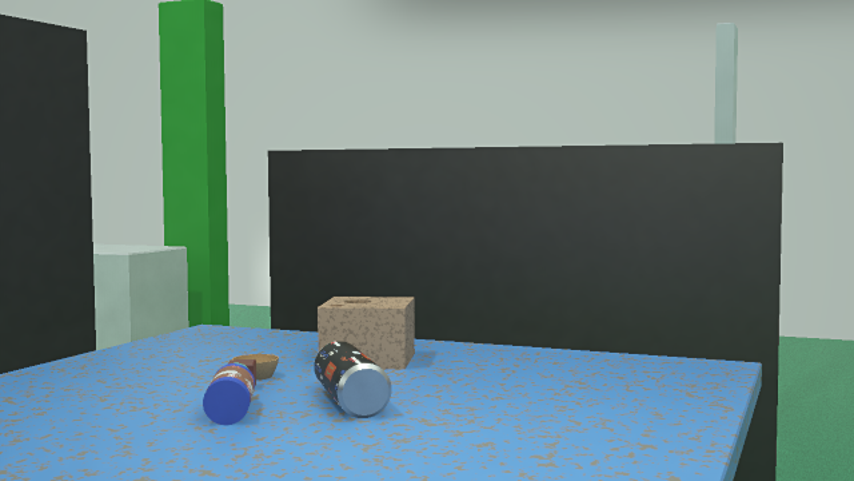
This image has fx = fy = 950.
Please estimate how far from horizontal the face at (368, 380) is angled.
About 90 deg.
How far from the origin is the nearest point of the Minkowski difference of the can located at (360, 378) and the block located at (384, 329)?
About 9.8 cm.
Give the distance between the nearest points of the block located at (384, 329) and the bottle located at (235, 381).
About 15.4 cm.
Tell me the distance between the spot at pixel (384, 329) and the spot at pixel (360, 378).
About 23.2 cm.
